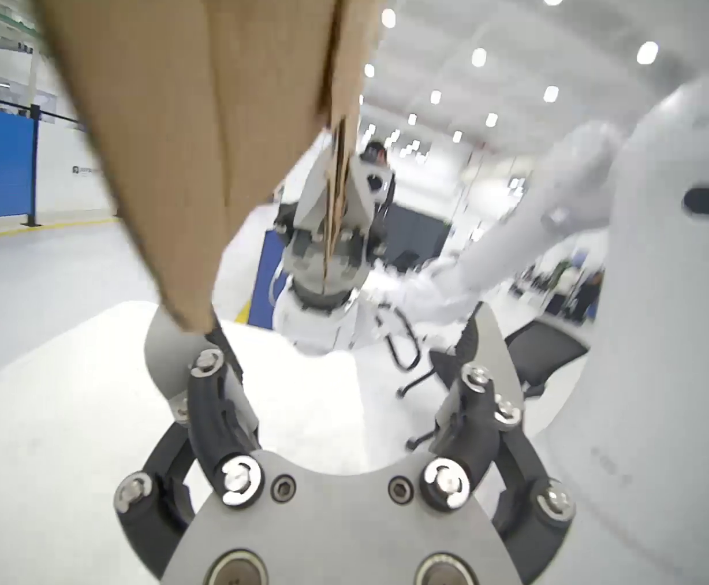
estimated depth of the spot at pixel <261, 365> ... 0.58 metres
nearest pick (the spot at pixel <601, 52>, the spot at pixel <445, 366>) ... the spot at pixel <445, 366>
the spot at pixel <108, 369> distance from lens ... 0.43 metres
the spot at pixel <51, 222> distance from viewpoint ... 2.62 metres
the spot at pixel <91, 252> depth ... 2.33 metres
